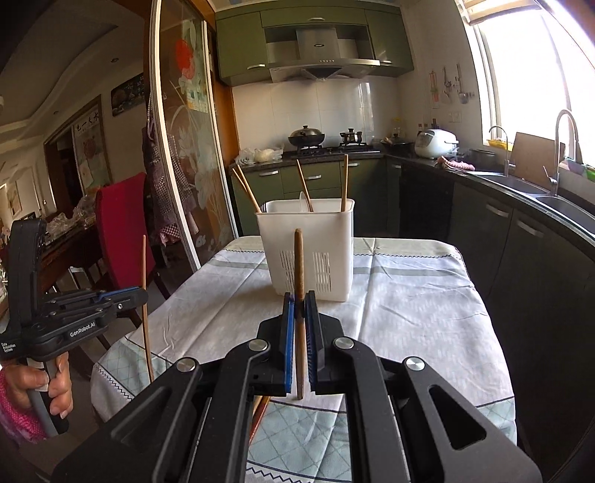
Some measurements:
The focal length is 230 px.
### Depth estimate for the spot at pixel (232,64), please.
(A) 0.5 m
(B) 2.4 m
(C) 0.9 m
(D) 1.4 m
(D)

### Depth estimate for the spot at pixel (128,326), please.
(A) 0.3 m
(B) 0.6 m
(C) 1.3 m
(C)

### Depth estimate for the spot at pixel (295,187), please.
(A) 6.1 m
(B) 1.8 m
(C) 3.3 m
(D) 1.0 m
(B)

### Depth estimate for the spot at pixel (130,220), please.
(A) 0.9 m
(B) 1.7 m
(A)

### Depth estimate for the spot at pixel (300,433), please.
(A) 0.2 m
(B) 0.1 m
(A)

### Depth estimate for the spot at pixel (421,75), please.
(A) 11.5 m
(B) 2.8 m
(C) 1.4 m
(D) 5.7 m
(C)

### Checking: how far is the spot at pixel (163,93) from my camera right now?
(A) 0.7 m
(B) 1.3 m
(C) 2.2 m
(D) 3.8 m
(A)

### I'd like to know the distance between the spot at pixel (232,64) and the spot at pixel (300,433).
(A) 2.2 m
(B) 3.9 m
(C) 1.2 m
(D) 6.9 m
(A)

